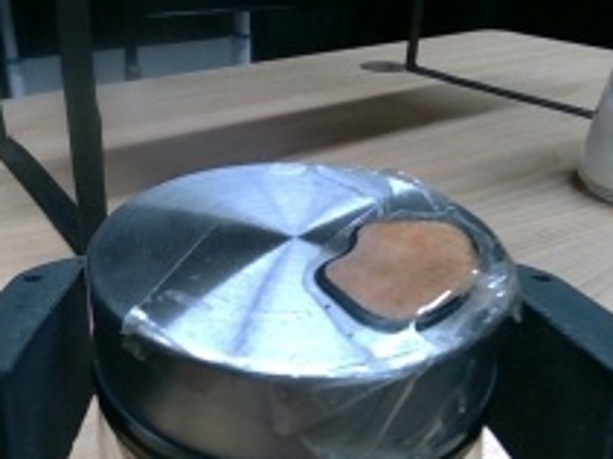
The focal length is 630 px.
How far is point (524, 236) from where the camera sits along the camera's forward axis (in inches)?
11.34

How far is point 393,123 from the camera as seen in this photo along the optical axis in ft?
1.459

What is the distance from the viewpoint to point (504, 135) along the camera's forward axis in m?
0.426

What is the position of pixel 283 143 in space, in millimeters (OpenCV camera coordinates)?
(-16, -53, 402)

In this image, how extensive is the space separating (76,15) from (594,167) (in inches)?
10.18

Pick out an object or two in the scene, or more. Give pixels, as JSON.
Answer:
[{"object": "spice jar", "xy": [297, 355]}]

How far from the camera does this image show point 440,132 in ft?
1.402

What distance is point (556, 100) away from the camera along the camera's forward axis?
1.635 feet

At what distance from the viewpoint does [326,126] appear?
17.26 inches

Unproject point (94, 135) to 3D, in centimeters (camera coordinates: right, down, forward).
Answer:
(-8.1, -3.6, 23.5)

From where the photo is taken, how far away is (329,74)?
1.928 feet

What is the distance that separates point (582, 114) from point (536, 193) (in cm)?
16.7

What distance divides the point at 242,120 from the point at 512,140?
6.92 inches

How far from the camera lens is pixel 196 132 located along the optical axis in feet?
1.371
